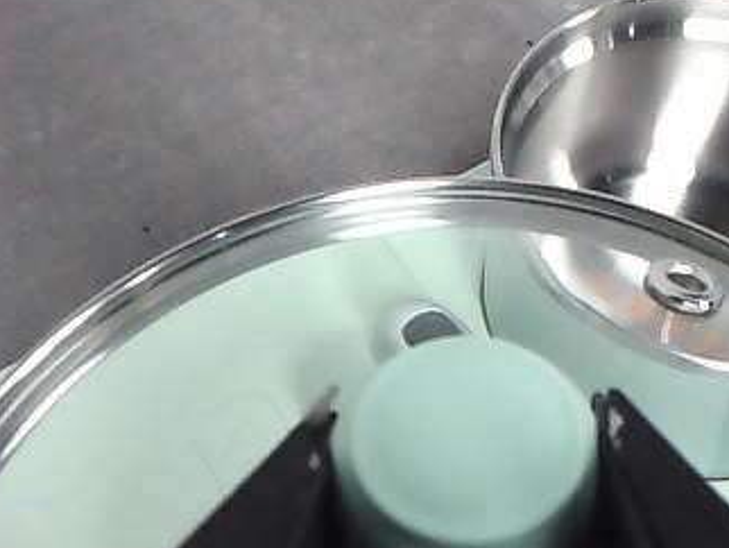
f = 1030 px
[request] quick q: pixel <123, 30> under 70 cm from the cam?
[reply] yes
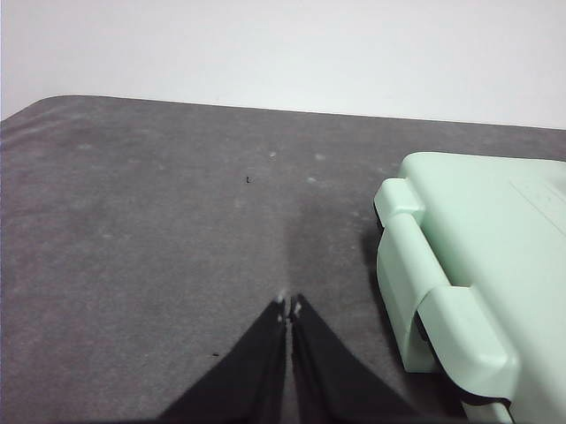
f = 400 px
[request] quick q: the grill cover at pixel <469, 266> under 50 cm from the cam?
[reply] yes
